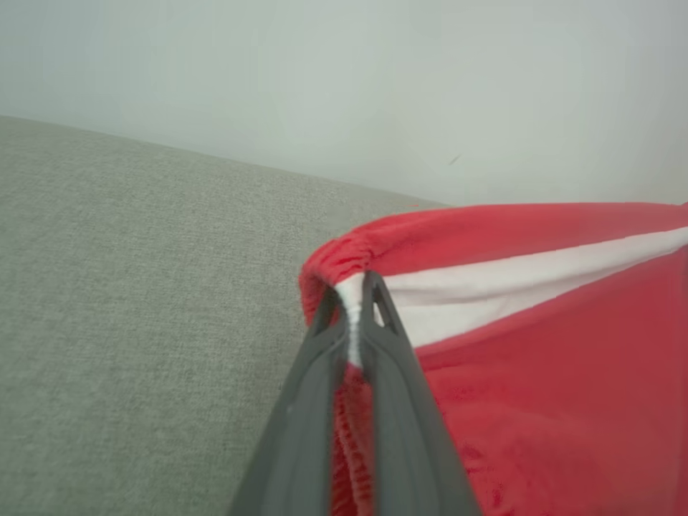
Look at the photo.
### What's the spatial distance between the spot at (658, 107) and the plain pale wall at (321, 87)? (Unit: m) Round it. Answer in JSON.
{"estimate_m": 0.50}

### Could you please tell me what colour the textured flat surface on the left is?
The textured flat surface on the left is grey.

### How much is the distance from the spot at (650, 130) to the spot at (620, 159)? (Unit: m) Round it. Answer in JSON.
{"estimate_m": 0.06}

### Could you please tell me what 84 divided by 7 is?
12

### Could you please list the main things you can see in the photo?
Gripper, striped fabric, grey surface, pale wall

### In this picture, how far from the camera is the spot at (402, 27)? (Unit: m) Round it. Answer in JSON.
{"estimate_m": 0.40}

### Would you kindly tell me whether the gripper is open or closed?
Closed, pinching something

